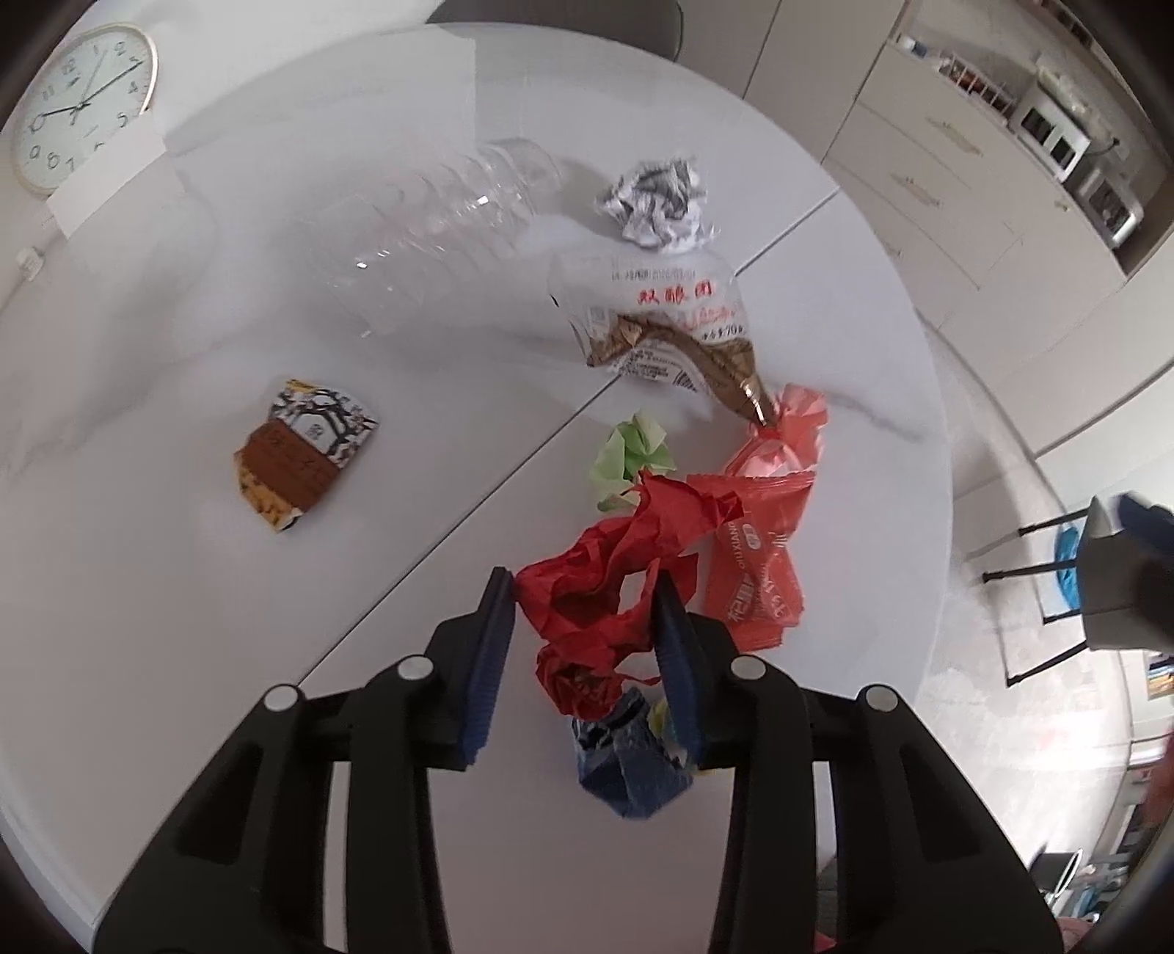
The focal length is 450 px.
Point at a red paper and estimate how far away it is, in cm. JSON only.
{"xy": [569, 594], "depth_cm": 11.2}
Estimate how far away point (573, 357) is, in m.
0.208
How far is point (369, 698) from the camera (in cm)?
6.7
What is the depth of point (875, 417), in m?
0.224
